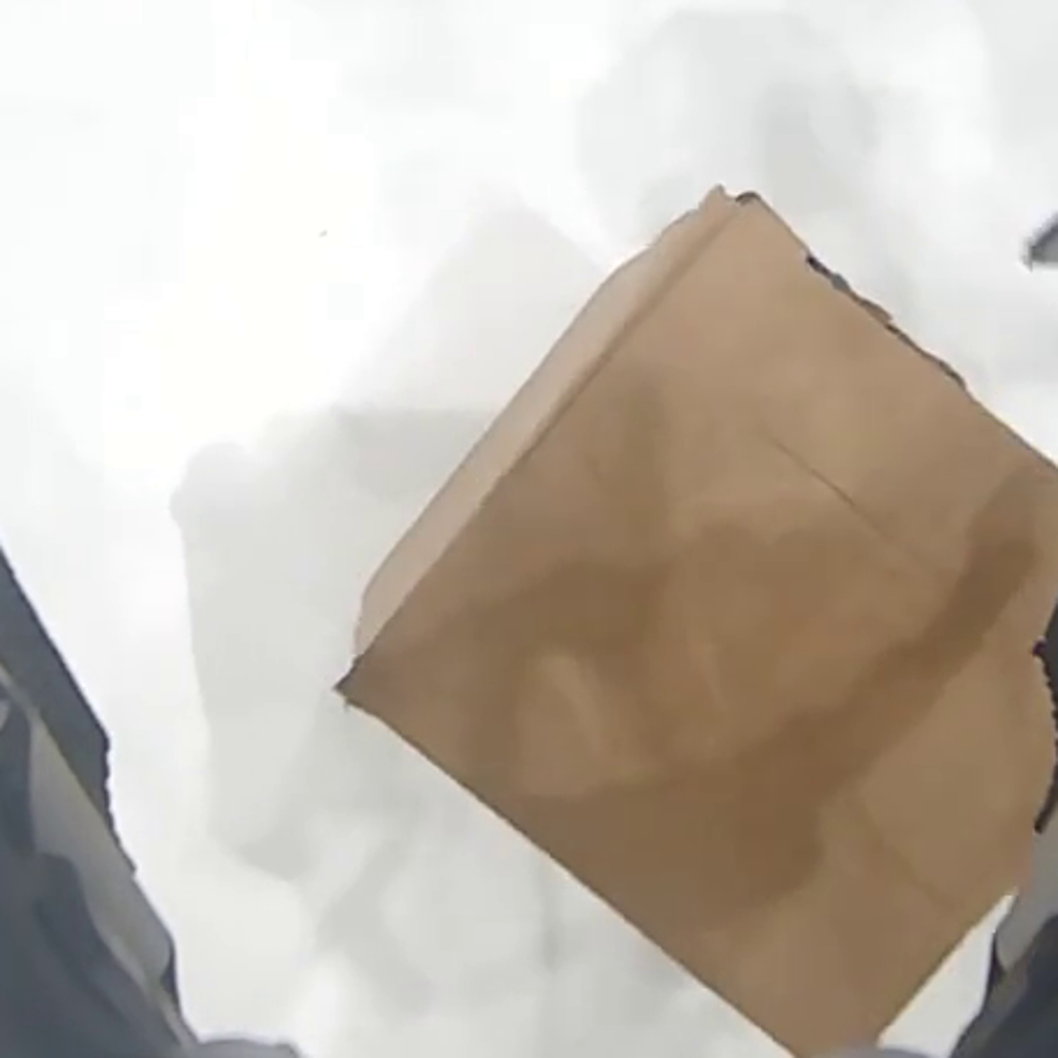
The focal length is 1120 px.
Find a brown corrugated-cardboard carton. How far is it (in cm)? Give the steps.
Pixel: (722, 611)
Edges: (578, 874), (965, 387)
Span in pixels = sqrt((965 - 578)^2 + (874 - 387)^2) = 622 px
True span ≈ 7.4 cm
Depth = focal length * true span / span in pixels = 1120 * 7.4 / 622 = 13.3 cm
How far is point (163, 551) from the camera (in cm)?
20.6
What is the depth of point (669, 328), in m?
0.132
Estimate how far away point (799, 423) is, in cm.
13.2
